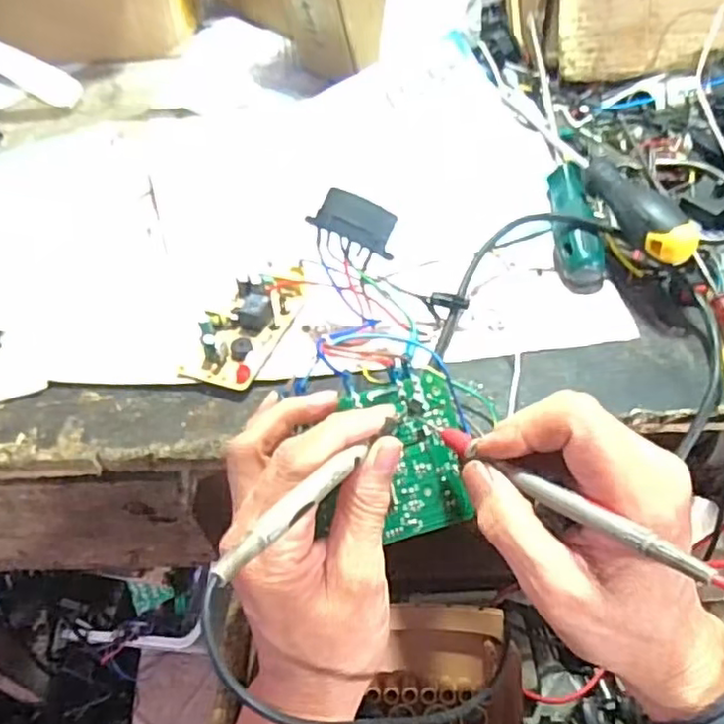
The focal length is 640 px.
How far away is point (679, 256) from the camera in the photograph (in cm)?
35.5

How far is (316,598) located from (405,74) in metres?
0.435

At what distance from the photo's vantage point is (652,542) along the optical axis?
230 millimetres

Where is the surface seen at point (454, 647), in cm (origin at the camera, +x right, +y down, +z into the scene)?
(5.7, 17.5, 39.1)

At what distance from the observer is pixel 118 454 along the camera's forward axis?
1.169 ft

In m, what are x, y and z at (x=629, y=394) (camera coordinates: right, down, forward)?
(0.150, 0.018, 0.358)

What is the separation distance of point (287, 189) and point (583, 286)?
23.9 centimetres

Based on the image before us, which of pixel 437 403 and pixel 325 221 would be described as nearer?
pixel 437 403

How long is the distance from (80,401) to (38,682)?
0.753 metres

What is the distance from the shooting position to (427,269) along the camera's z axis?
44.4cm

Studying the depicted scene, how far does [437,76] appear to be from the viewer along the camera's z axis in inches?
20.47

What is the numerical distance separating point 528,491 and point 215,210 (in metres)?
0.345

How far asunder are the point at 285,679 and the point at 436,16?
489mm

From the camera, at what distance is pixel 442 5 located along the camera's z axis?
508mm

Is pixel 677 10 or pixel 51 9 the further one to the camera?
pixel 51 9

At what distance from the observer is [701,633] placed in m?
0.271

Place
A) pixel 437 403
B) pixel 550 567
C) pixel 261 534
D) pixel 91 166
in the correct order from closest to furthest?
1. pixel 261 534
2. pixel 550 567
3. pixel 437 403
4. pixel 91 166

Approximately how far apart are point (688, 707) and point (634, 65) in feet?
1.534

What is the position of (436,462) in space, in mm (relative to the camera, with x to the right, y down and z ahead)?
(38, 51, 325)

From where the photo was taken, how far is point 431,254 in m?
0.452

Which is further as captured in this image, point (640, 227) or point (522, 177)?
point (522, 177)

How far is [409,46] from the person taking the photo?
0.531 meters

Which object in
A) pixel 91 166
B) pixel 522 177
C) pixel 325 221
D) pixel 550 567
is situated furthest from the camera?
pixel 91 166
